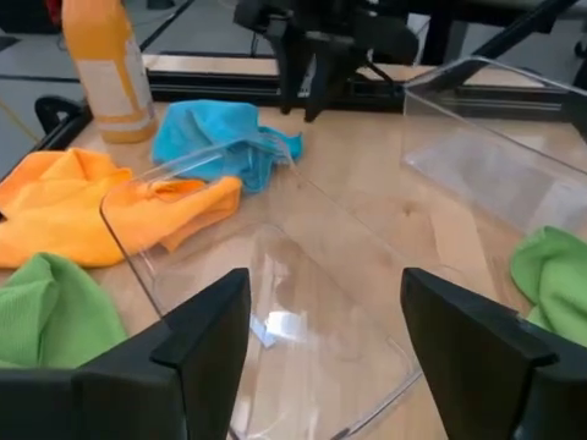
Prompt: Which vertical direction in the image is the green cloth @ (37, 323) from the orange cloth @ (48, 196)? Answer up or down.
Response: Down

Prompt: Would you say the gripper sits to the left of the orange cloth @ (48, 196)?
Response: No

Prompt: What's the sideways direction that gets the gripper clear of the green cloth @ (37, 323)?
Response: Right

